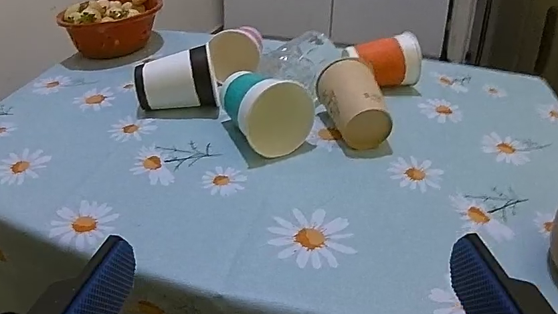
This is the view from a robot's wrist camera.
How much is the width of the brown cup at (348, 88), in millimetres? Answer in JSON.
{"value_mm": 56}
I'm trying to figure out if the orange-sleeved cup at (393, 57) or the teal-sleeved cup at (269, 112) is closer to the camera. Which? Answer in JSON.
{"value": "teal-sleeved cup"}
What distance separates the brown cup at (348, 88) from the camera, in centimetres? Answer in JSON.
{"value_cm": 41.1}
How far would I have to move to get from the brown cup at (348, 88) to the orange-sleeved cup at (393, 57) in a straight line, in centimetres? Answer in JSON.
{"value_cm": 12.7}
